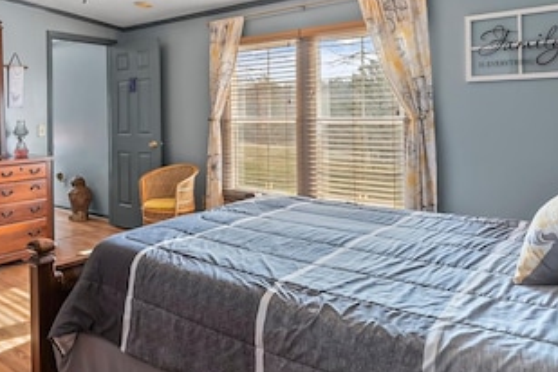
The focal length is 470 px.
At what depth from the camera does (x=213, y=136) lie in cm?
464

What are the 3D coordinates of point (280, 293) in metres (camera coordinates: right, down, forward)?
(-0.01, 0.33, 1.57)

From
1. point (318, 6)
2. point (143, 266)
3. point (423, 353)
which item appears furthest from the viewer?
point (318, 6)

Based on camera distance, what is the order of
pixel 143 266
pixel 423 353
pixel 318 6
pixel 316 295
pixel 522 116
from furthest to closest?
pixel 318 6
pixel 522 116
pixel 143 266
pixel 316 295
pixel 423 353

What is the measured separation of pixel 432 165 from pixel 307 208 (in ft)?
4.18

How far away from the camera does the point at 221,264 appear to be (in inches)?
70.3

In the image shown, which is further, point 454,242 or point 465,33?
point 465,33

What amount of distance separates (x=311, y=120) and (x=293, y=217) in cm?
184

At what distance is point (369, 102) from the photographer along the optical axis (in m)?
3.93

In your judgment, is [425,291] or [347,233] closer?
[425,291]

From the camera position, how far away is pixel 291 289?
1.59 meters

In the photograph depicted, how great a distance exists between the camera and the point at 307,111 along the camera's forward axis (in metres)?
4.24

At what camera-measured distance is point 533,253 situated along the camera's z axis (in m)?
1.74

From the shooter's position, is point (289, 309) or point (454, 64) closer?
point (289, 309)

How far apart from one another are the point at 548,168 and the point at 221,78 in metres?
2.72

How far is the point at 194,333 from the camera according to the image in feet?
5.49

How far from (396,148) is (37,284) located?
9.25ft

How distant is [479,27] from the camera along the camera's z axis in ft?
11.2

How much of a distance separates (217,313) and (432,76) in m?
2.69

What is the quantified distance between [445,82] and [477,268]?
208 cm

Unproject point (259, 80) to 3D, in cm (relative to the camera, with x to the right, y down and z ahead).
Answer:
(-22, -103, 445)

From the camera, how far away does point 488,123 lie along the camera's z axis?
3.50m

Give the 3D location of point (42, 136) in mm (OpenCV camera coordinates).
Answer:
(-2412, -501, 4428)
